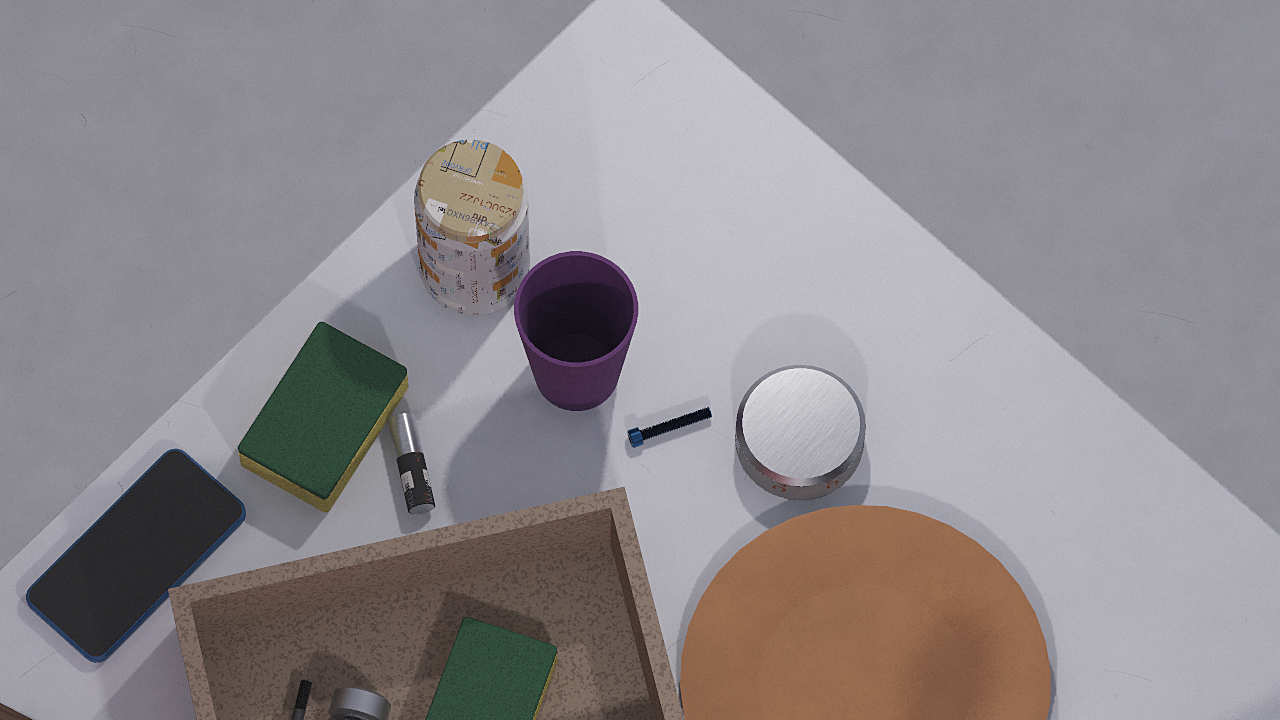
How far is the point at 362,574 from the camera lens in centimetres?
373.3

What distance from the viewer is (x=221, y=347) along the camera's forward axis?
14.805 ft

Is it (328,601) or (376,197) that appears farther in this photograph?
(376,197)

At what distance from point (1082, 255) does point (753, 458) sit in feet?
2.694

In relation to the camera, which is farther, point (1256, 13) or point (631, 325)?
point (1256, 13)

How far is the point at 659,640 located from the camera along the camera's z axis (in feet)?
12.124

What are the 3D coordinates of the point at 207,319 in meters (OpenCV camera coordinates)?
(-0.337, -0.032, 4.521)

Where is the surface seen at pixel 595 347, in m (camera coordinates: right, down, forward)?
(-0.029, -0.008, 3.844)

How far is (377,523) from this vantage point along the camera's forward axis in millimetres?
3802

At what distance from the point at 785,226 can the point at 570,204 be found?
5.70 inches

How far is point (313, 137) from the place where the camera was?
4.577 m

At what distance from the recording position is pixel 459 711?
372.7 centimetres

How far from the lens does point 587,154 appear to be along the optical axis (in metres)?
3.898

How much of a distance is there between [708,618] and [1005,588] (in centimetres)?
19.4

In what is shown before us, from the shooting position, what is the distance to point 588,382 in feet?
12.348

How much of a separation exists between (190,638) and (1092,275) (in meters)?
1.088
